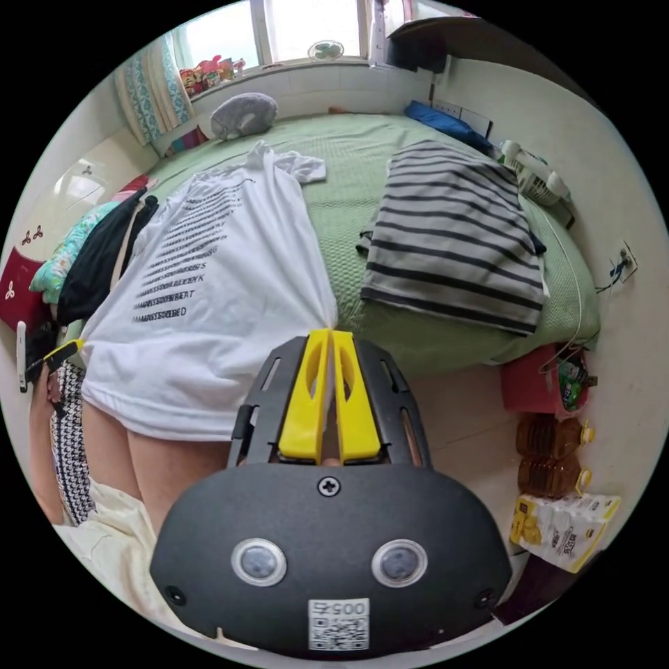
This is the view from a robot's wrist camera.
Input: From where this photo was taken, how far away is the striped folded garment at (453, 230) in cm? Roughly is fine. Number only.
Output: 20
Input: What's the distance from my viewpoint to the surface at (389, 288) in cm? Roughly is fine. Number only.
Output: 21
Input: Find the difference in distance from the camera, the surface at (492, 387) versus the surface at (451, 327). (Unit: cm) Roughly is fine. Number only.
Output: 38
Input: Is the surface at (405, 335) more in the foreground than the surface at (476, 370)?
Output: yes
